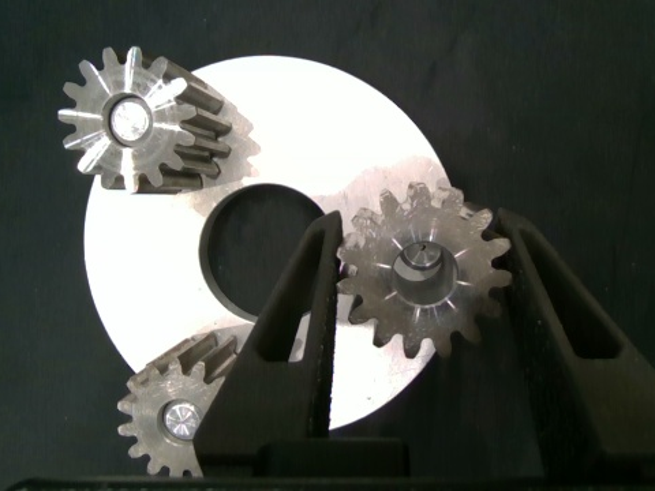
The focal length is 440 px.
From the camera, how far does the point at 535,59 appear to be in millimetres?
147

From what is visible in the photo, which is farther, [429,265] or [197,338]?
[197,338]

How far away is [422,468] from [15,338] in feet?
0.56

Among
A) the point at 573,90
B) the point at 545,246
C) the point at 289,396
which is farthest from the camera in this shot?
the point at 573,90

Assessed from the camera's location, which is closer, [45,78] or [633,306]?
[633,306]

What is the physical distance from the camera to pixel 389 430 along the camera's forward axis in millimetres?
169

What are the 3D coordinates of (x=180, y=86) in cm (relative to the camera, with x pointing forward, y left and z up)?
(13.4, 4.2, 4.6)

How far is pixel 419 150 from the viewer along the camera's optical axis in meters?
0.15

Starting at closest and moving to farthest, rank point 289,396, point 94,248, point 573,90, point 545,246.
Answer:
point 289,396
point 545,246
point 573,90
point 94,248

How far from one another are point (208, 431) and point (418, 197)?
6.4cm

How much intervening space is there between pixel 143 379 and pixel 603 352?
5.08 inches

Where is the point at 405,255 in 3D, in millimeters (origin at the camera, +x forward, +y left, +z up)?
(110, -20, -3)

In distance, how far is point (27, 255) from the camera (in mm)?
187

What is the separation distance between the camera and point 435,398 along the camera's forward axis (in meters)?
0.17

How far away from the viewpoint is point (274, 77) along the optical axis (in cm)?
15.5

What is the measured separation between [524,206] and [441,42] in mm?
65

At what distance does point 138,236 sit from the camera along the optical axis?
0.552 feet

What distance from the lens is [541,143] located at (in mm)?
149

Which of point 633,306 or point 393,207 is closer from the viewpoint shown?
point 393,207

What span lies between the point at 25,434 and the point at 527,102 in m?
0.24

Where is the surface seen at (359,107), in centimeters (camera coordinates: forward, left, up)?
(15.1, -1.1, 4.7)

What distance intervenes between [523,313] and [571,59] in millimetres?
104

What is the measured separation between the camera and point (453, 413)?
16.4 cm
